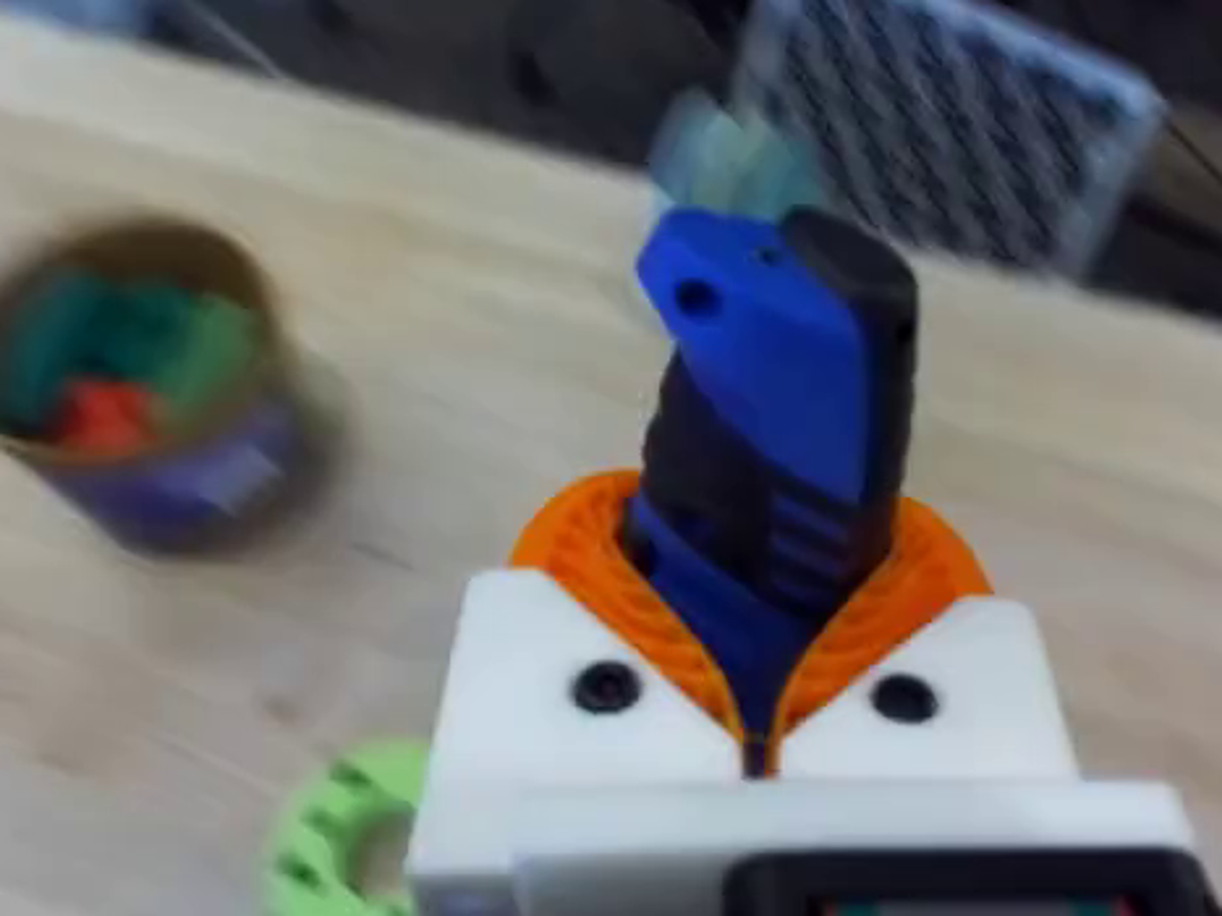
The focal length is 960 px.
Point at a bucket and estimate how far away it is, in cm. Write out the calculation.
Location: (179, 495)
Opposite edges: (73, 235), (190, 549)
Span in pixels = √((190 - 73)² + (549 - 235)²) = 335 px
Real span ≈ 16.3 cm
Distance from the camera = focal length × real span / span in pixels = 960 × 16.3 / 335 = 46.7 cm
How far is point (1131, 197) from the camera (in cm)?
203.7
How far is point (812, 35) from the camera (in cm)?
153.8
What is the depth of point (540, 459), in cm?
52.9
